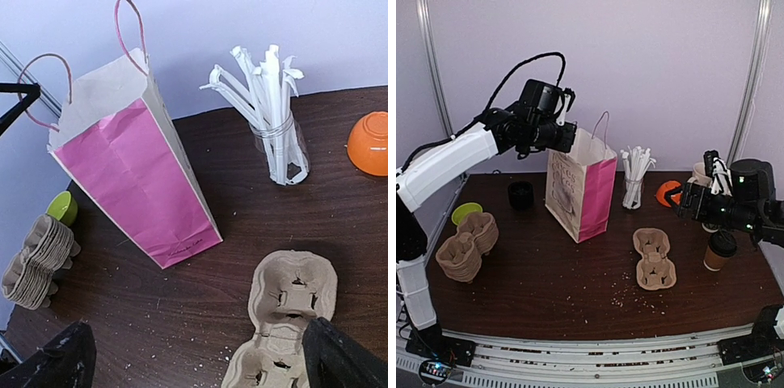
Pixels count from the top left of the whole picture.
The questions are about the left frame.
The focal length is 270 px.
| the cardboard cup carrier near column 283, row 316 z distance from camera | 31.8 cm |
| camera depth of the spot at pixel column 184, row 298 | 40.8 cm |
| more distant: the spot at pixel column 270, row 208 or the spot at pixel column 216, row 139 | the spot at pixel column 216, row 139 |
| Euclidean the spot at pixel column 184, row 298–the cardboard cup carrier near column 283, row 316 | 16.0 cm |
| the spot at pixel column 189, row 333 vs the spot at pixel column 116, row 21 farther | the spot at pixel column 116, row 21 |
